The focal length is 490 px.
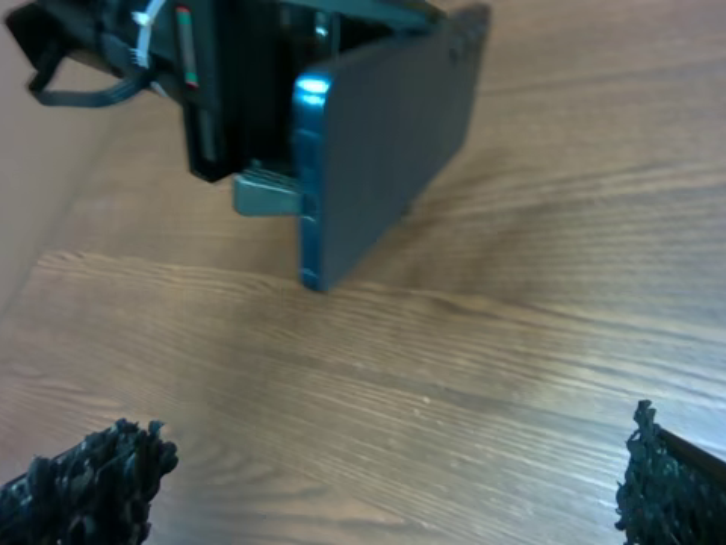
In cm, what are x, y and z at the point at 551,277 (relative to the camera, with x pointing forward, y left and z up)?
(34.5, -13.6, -0.4)

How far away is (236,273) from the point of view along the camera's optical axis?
1.741 feet

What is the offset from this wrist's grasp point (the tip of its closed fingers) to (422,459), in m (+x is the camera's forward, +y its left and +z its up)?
(0.242, -0.035, -0.094)

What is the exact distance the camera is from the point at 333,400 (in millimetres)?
396

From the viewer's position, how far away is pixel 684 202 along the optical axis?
1.047 feet

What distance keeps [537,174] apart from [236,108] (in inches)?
10.35

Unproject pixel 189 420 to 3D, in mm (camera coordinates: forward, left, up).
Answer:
(470, 161, -138)

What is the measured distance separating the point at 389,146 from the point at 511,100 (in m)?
0.315

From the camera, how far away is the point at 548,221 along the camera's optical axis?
0.367 meters

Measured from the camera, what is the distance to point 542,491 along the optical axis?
28.9 cm

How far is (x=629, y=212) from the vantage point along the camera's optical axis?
1.102 feet

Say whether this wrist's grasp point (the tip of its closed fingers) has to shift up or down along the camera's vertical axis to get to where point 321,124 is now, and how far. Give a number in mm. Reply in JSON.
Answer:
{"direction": "up", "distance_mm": 74}

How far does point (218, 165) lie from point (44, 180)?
2.363ft

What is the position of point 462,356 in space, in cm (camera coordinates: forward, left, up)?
(35.5, -7.3, -6.1)

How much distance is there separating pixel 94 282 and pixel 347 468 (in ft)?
1.587

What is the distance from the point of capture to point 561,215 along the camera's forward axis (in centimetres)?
36.3

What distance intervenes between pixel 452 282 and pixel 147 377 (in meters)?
0.344

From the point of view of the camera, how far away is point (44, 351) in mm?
663

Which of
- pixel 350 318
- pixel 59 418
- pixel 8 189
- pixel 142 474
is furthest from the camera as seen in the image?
pixel 8 189

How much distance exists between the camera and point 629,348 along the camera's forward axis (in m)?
0.297

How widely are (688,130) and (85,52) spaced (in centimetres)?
38.4

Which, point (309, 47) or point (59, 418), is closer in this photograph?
point (309, 47)

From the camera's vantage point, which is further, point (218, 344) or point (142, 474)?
point (218, 344)

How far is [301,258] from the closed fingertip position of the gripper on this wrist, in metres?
0.081

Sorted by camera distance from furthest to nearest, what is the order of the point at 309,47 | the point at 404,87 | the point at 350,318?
the point at 350,318 > the point at 309,47 > the point at 404,87

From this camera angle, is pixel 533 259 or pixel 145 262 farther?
pixel 145 262

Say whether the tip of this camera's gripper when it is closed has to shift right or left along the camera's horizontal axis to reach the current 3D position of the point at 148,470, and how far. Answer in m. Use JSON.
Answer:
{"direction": "left", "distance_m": 0.047}
